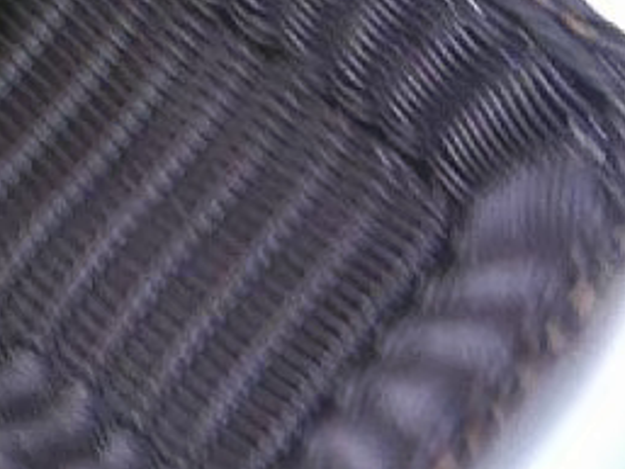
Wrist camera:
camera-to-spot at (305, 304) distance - 15 in
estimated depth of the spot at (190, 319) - 15 in
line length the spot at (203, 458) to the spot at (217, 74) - 5 in
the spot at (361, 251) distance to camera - 15 in
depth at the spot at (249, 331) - 15 in
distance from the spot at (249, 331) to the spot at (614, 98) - 5 in
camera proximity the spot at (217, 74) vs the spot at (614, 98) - the spot at (614, 98)
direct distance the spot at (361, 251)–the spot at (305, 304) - 1 in
